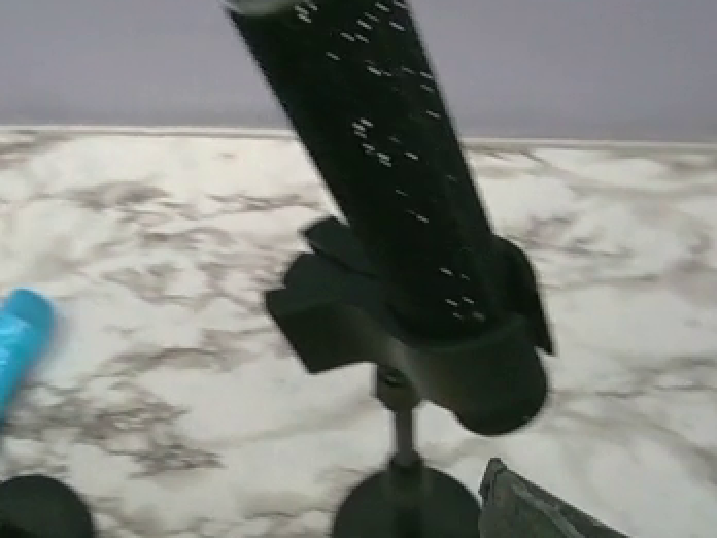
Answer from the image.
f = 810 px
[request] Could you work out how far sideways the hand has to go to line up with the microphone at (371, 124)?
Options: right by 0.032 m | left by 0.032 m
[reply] right by 0.032 m
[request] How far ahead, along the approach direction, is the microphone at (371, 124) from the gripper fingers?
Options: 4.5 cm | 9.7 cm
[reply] 9.7 cm
